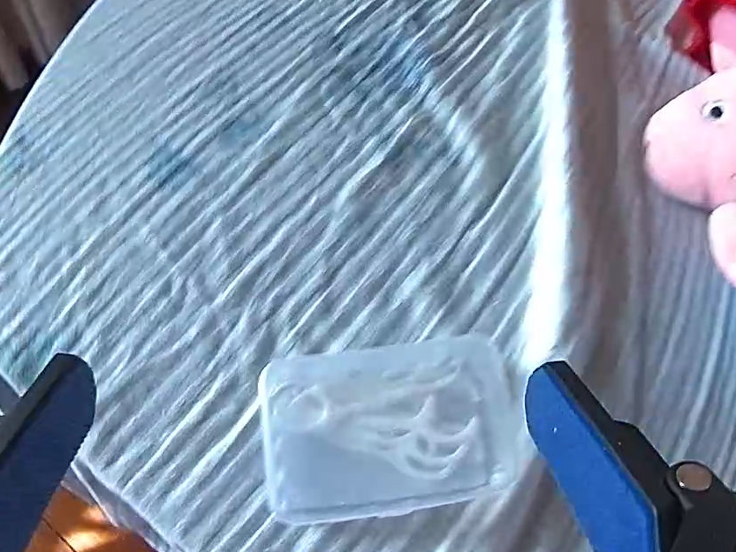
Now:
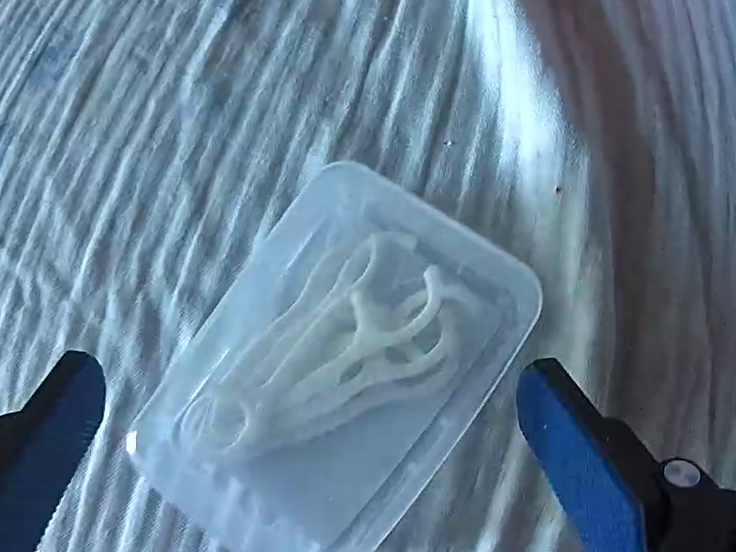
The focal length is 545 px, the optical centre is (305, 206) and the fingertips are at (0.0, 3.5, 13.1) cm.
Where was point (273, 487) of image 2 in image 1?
[309, 459]
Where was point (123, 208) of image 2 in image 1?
[272, 261]
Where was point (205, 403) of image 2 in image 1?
[300, 388]
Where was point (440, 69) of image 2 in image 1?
[509, 251]
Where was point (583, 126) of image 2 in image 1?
[581, 320]
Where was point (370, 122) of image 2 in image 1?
[454, 269]
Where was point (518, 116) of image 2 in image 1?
[543, 299]
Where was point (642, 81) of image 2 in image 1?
[633, 301]
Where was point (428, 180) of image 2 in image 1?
[477, 320]
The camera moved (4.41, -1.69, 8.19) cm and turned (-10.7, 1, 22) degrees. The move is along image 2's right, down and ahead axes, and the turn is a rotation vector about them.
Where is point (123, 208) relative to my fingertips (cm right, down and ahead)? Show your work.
Match in image 1: (272, 261)
Lens distortion: small
Without the rotation = (272, 261) rotated by (10.7, -1, -22) degrees = (266, 172)
Shift in x = 266 − 123 = 143 px
Pixels from centre = 266 − 305 = -39 px
Depth = (focal length × move right − pixels from centre × move ahead) / shift = (545 × 4.41 − (-39) × 8.19) / 143 = (2403.45 − (-319.41)) / 143 = 2722.86 / 143 = 19.0 cm
Right of the camera ≈ -6.6 cm
Down from the camera ≈ 0.1 cm
From the fingertips = (right, down, depth) − fingertips = (-6.6, 0.1, 19.0) − (0.0, 3.5, 13.1) = (-6.6, -3.4, 5.9) cm
Between the fingers? no
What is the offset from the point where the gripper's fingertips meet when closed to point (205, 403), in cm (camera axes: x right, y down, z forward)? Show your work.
Match in image 1: (300, 388)
Lens distortion: small
Without the rotation = (300, 388) rotated by (10.7, -1, -22) degrees = (338, 274)
Shift in x = 338 − 205 = 133 px
Pixels from centre = 338 − 305 = 33 px
Depth = (focal length × move right − pixels from centre × move ahead) / shift = (545 × 4.41 − 33 × 8.19) / 133 = (2403.45 − 270.27) / 133 = 2133.18 / 133 = 16.0 cm
Right of the camera ≈ -3.1 cm
Down from the camera ≈ 6.1 cm
From the fingertips = (right, down, depth) − fingertips = (-3.1, 6.1, 16.0) − (0.0, 3.5, 13.1) = (-3.1, 2.6, 2.9) cm
Between the fingers? no
